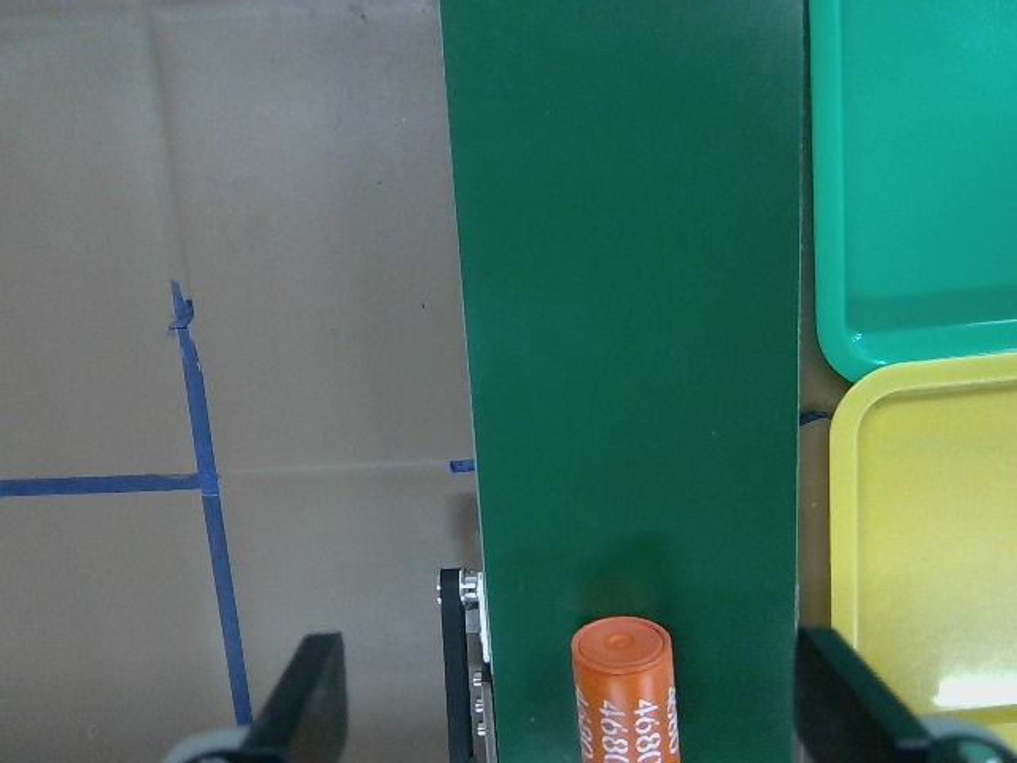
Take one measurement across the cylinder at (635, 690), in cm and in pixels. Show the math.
Physical size ~ 4.3 cm
Endpoints: (576, 695), (674, 687)
Apparent size = sqrt((674 - 576)**2 + (695 - 687)**2) = 98 px
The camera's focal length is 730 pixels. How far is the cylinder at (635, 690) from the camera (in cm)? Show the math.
Distance from the camera = focal length * physical size / apparent size = 730 * 4.3 / 98 = 32.0 cm
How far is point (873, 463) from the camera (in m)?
0.407
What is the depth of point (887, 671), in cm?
43.5
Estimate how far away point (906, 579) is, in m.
0.422
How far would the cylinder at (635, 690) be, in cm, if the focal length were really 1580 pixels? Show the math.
Distance from the camera = focal length * physical size / apparent size = 1580 * 4.3 / 98 = 69.3 cm
